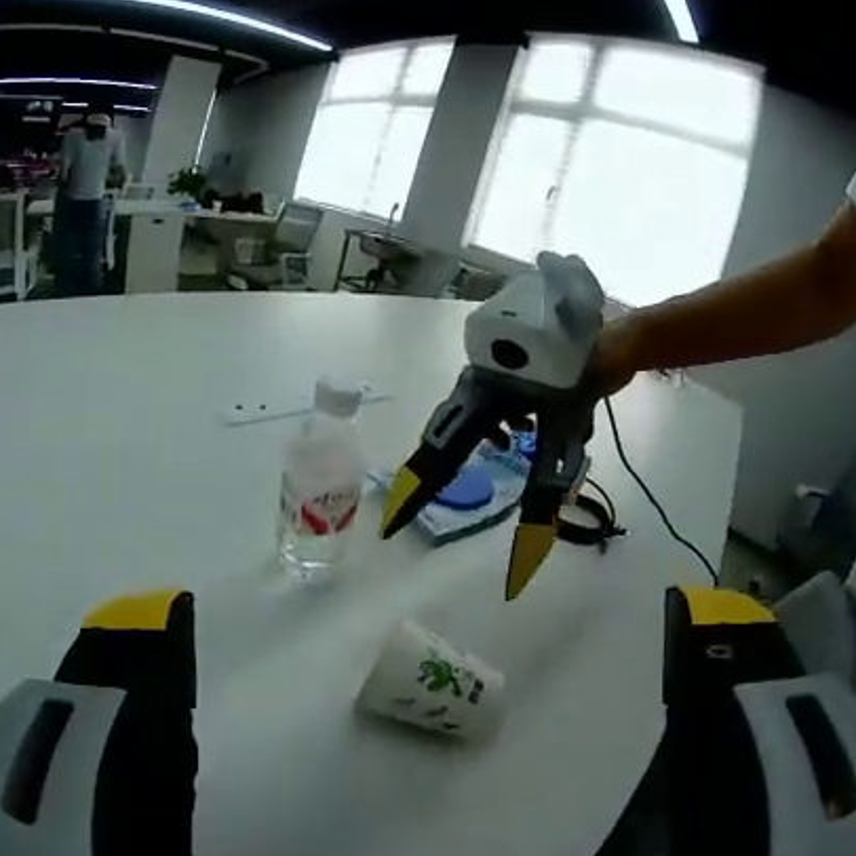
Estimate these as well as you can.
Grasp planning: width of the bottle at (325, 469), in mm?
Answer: 58 millimeters
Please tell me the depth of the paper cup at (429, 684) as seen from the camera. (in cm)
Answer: 22.7 centimeters
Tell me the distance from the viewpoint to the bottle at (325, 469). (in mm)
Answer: 294 millimeters
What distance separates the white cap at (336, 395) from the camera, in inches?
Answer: 11.1 inches
